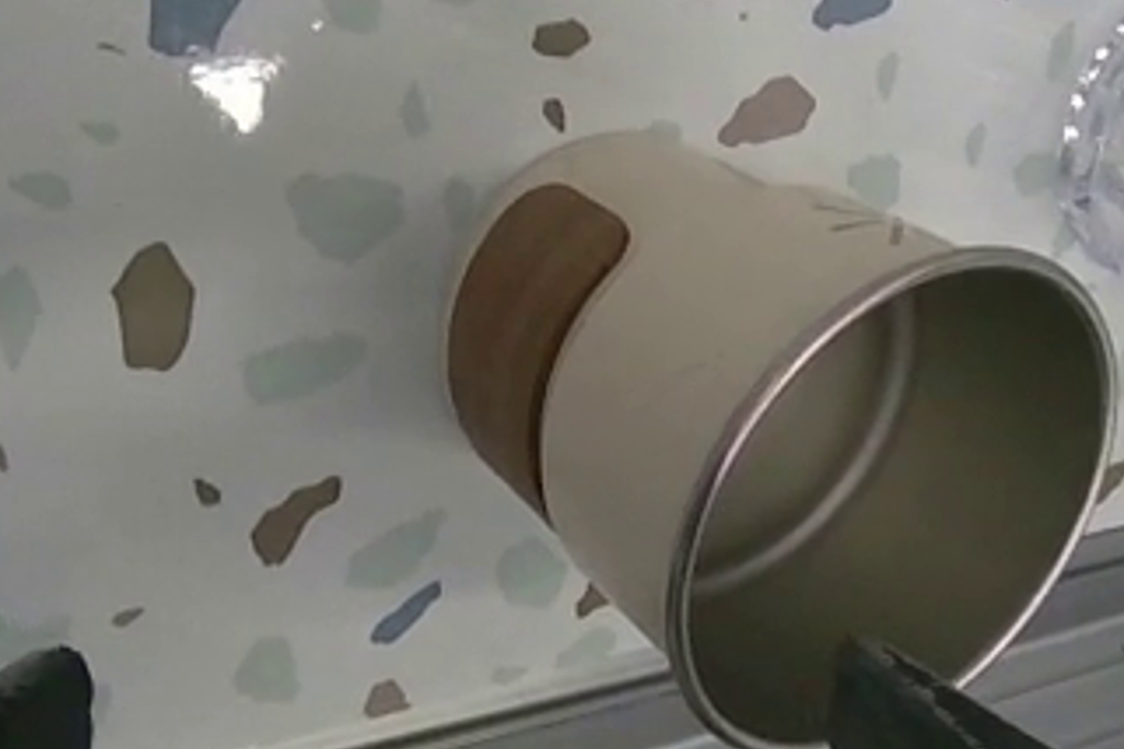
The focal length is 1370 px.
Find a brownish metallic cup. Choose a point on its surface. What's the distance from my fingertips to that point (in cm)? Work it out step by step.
Where the fingertips would meet: at (461, 663), depth ≈ 14.8 cm
Brownish metallic cup: at (796, 460), depth ≈ 24.3 cm
Ahead = object depth - fingertip depth = 24.3 - 14.8 = 9.5 cm
Right of the fingertips ≈ 5.4 cm
Down from the fingertips ≈ -2.0 cm
Straight-line distance = √(ahead² + right² + down²) = √(9.5² + 5.4² + (-2.0)²) = 11.1 cm
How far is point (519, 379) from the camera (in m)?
0.21
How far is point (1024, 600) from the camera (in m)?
0.21
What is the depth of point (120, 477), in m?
0.22
